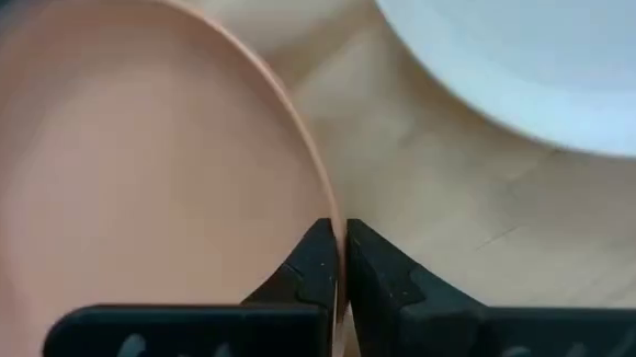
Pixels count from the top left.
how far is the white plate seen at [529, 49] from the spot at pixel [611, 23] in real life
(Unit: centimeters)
roughly 3.2 cm
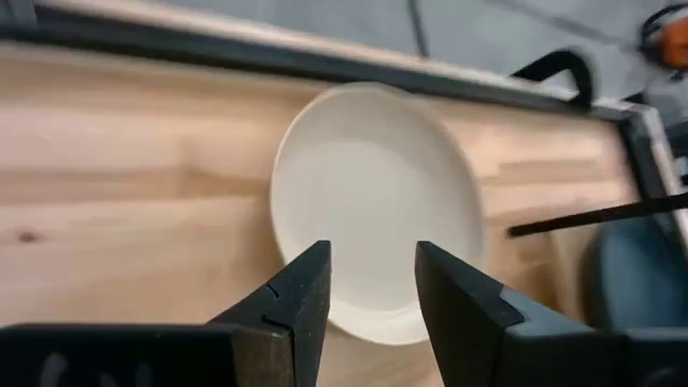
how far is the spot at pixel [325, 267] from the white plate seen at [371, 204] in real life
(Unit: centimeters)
roughly 21.2 cm
